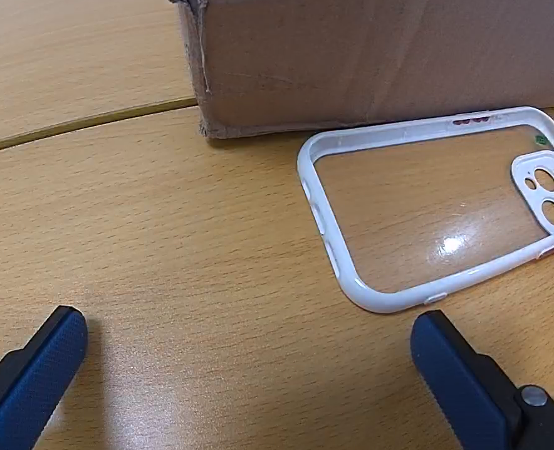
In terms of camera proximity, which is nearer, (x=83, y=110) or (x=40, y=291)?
(x=40, y=291)

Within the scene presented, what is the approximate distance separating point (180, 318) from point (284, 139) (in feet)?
0.279

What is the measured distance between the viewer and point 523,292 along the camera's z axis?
0.126 m

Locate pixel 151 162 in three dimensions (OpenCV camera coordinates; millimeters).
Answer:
(-51, -25, 149)

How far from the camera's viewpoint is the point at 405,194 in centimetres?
14.6

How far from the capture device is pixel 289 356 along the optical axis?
0.369ft

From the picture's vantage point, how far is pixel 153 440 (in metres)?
0.095

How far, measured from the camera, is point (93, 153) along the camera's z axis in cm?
14.9

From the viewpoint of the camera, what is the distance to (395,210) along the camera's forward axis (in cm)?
14.2

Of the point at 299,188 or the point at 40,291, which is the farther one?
the point at 299,188

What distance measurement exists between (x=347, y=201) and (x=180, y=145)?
72 millimetres

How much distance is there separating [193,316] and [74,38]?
0.629 feet

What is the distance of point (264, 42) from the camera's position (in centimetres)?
11.0

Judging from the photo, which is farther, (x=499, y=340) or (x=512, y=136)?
(x=512, y=136)

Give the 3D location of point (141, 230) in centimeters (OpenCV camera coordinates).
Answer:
(-4.8, 0.2, 13.2)

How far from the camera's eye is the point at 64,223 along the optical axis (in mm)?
130

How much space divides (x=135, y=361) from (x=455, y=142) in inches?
6.30
